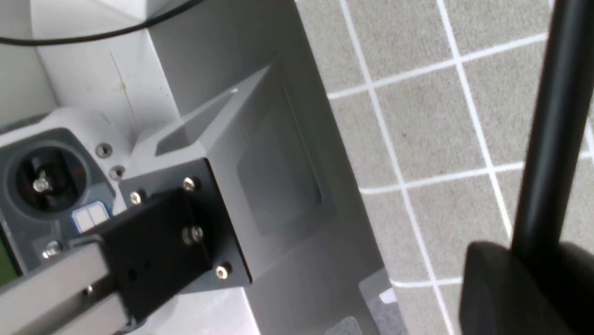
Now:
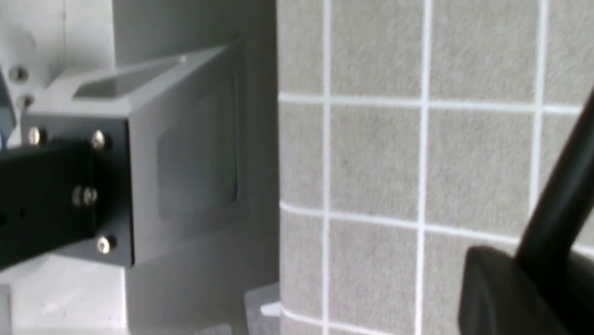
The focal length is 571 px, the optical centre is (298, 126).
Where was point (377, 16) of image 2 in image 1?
out of view
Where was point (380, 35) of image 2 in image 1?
[397, 13]
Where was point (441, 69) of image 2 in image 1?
[462, 25]
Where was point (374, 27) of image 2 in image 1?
[390, 9]
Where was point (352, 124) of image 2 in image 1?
[399, 99]
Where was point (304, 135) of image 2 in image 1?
[360, 123]
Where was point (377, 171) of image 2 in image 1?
[435, 134]
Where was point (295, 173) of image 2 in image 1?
[363, 158]
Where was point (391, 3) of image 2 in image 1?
out of view
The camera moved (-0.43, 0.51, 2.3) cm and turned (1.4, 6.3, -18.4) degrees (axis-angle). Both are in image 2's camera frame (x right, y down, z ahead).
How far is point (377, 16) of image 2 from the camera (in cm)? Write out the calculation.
Match in image 1: out of view, so can't triangulate
Depth ≈ 22.1 cm
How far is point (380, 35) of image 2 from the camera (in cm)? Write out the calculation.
Match in image 1: (397, 13)
Lens distortion: small
Corrected for the turn = (397, 13) rotated by (-1.4, -6.3, 18.4) degrees = (362, 55)
Parallax in y = 55 − 35 = 20 px
Pixels from centre = 55 − 126 = -71 px
Depth = (focal length × move down − pixels from centre × move ahead) ÷ parallax = (571 × 0.51 − (-71) × 2.3) ÷ 20 = (291.21 − (-163.3)) ÷ 20 = 454.51 ÷ 20 = 22.7 cm
